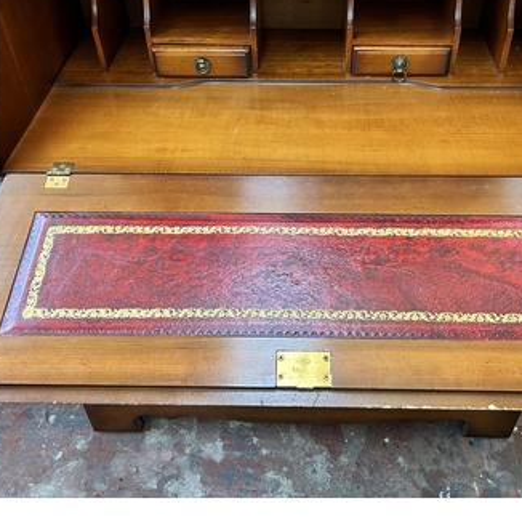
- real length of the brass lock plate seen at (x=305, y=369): 5.5 centimeters.
